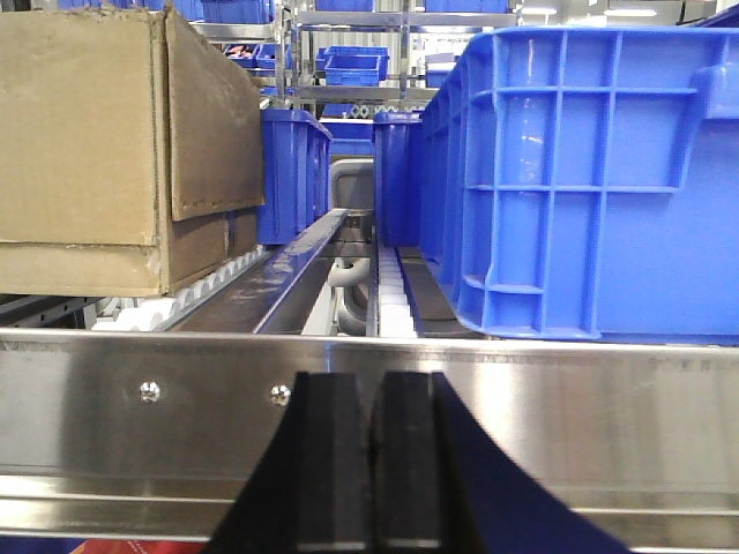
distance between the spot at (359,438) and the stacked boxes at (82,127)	382 millimetres
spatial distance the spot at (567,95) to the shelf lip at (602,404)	151 millimetres
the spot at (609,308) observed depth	324 millimetres
